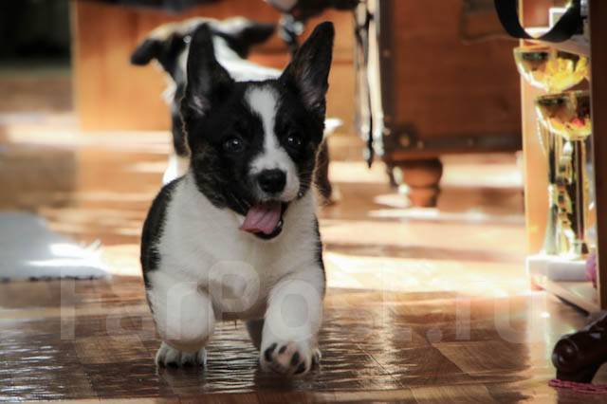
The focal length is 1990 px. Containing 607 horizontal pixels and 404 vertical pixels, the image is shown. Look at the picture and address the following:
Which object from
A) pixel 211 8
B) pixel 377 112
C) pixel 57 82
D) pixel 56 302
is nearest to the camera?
pixel 56 302

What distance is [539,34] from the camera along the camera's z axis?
3847 millimetres

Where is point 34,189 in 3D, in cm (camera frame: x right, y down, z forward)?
(-101, -5, 748)

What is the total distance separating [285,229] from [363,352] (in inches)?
14.6

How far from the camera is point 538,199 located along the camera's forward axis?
13.9 feet

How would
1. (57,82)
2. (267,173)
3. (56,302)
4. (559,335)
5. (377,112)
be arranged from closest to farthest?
(267,173)
(559,335)
(56,302)
(377,112)
(57,82)

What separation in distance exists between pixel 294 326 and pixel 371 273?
1.74 m

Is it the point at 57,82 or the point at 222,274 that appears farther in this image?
the point at 57,82

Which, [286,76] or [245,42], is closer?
[286,76]

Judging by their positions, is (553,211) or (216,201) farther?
(553,211)

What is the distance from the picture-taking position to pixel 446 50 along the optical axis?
5749mm

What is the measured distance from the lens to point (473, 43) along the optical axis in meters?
5.71

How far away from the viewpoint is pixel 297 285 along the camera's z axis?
2.87 meters

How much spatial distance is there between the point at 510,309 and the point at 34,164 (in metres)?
5.45

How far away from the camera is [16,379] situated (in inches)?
117

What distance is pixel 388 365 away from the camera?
10.0 feet

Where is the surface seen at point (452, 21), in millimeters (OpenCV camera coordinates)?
(427, -517, 5687)

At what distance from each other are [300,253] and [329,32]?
33 centimetres

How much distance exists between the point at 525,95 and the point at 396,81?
1519 mm

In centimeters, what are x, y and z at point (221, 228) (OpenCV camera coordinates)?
(-12, 4, 290)

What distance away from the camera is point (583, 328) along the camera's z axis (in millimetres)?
2808

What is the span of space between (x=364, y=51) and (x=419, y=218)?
1.87ft

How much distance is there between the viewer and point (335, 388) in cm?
282
